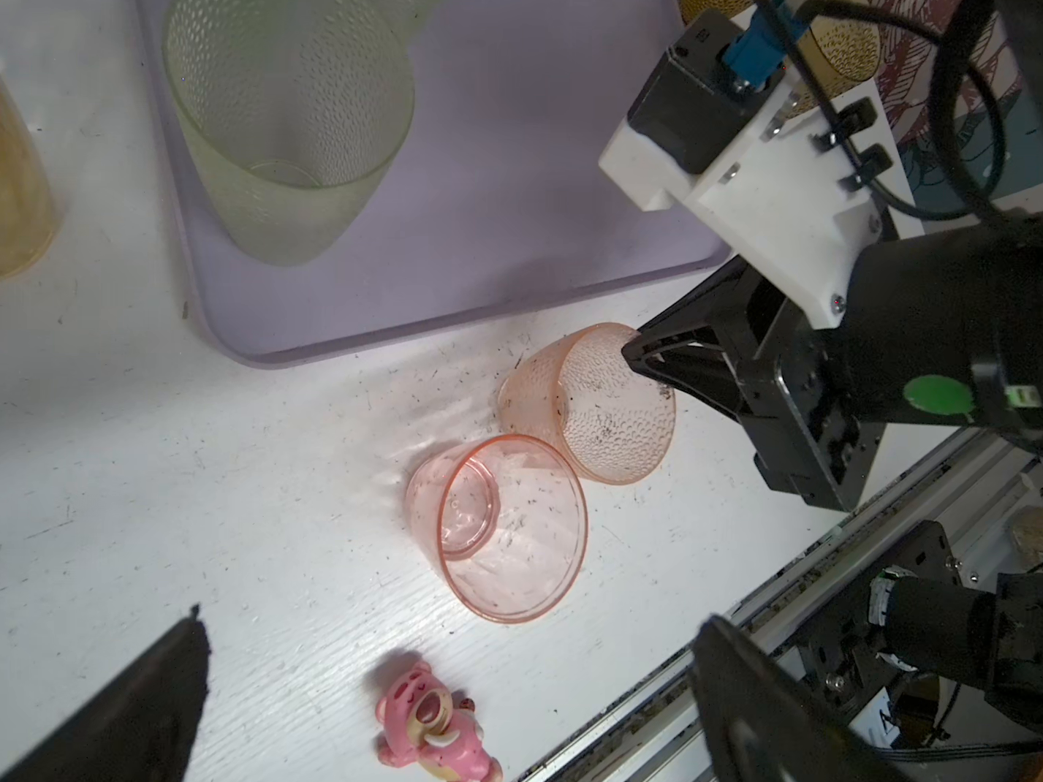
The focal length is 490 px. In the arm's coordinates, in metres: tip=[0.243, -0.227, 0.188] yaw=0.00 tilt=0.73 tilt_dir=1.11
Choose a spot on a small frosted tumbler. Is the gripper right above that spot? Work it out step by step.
Small frosted tumbler: pixel (498, 511)
Going straight down, the gripper lands at: (316, 524)
Gap right in the image ≈ 0.102 m
Gap up in the image ≈ 0.002 m
Image right, in the arm's axes = (cos(yaw), sin(yaw)) = (cos(0.00), sin(0.00)) = (1.000, 0.000)
Image up, in the arm's axes = (-sin(yaw), cos(yaw)) = (0.000, 1.000)
Move = gap right * image right + gap up * image up = 0.102 * (1.000, 0.000) + 0.002 * (0.000, 1.000) = (0.102, 0.002) m
New position = tip + move = (0.243, -0.227) + (0.102, 0.002) = (0.345, -0.225) m
Length of the move = sqrt(0.102^2 + 0.002^2) = 0.102 m
Lined up (within 0.02 m)? 0.102 >= 0.02, so no
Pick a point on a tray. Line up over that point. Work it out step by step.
Tray: pixel (492, 229)
Going straight down, the gripper lands at: (316, 524)
Gap right in the image ≈ 0.100 m
Gap up in the image ≈ 0.164 m
Image right, in the arm's axes = (cos(yaw), sin(yaw)) = (cos(0.00), sin(0.00)) = (1.000, 0.000)
Image up, in the arm's axes = (-sin(yaw), cos(yaw)) = (0.000, 1.000)
Move = gap right * image right + gap up * image up = 0.100 * (1.000, 0.000) + 0.164 * (0.000, 1.000) = (0.100, 0.164) m
New position = tip + move = (0.243, -0.227) + (0.100, 0.164) = (0.343, -0.063) m
Length of the move = sqrt(0.100^2 + 0.164^2) = 0.192 m
Already lined up (within 0.02 m)? 0.192 >= 0.02, so no
